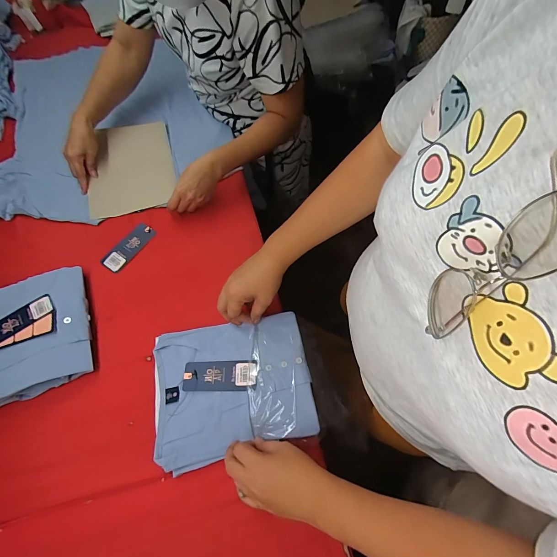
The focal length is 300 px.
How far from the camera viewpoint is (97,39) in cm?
96.6

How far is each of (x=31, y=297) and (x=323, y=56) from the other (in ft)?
3.589

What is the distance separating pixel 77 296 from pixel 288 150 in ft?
2.054

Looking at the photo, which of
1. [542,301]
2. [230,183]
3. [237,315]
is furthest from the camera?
[230,183]

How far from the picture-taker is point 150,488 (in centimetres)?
46.8

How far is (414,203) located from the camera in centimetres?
23.5

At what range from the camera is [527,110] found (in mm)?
168

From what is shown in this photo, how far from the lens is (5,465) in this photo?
1.597ft

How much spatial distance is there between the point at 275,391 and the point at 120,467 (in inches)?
10.72

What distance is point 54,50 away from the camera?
3.109 ft

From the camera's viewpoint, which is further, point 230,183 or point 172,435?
point 230,183

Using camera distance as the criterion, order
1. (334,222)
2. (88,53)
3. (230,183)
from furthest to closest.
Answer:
(88,53) > (230,183) > (334,222)

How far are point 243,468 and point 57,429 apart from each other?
336 millimetres

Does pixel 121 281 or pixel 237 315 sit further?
pixel 121 281

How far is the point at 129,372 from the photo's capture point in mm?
542

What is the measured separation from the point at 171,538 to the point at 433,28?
156.6cm

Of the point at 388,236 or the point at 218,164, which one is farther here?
the point at 218,164

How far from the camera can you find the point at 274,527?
45.0cm

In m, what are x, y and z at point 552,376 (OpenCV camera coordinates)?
(0.146, 0.052, 0.162)

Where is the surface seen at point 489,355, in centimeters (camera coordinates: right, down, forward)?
(13.3, 4.9, 19.3)

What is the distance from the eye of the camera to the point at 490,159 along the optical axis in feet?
0.614

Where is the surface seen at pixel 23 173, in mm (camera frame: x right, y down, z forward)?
(-602, -249, 718)

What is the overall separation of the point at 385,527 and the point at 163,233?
1.992 feet
